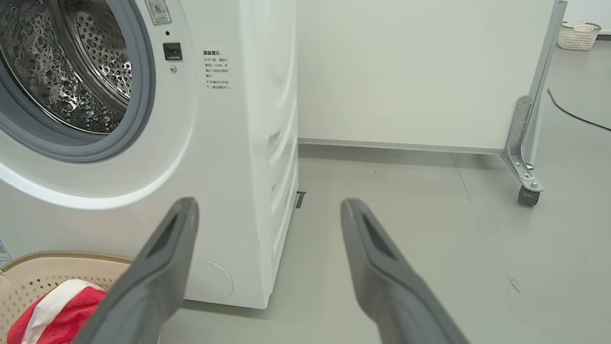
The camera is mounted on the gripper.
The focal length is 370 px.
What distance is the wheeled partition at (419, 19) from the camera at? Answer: 97.7 centimeters.
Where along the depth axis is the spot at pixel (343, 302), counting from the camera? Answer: 70.0 centimeters.
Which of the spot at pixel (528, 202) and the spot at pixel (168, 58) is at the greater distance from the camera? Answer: The spot at pixel (528, 202).
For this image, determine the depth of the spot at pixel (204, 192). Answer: 52.1 centimeters.
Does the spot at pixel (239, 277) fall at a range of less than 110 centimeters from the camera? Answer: Yes.
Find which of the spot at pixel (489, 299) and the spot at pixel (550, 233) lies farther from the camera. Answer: The spot at pixel (550, 233).
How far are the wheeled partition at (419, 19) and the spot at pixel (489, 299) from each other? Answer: 67.3 centimeters.
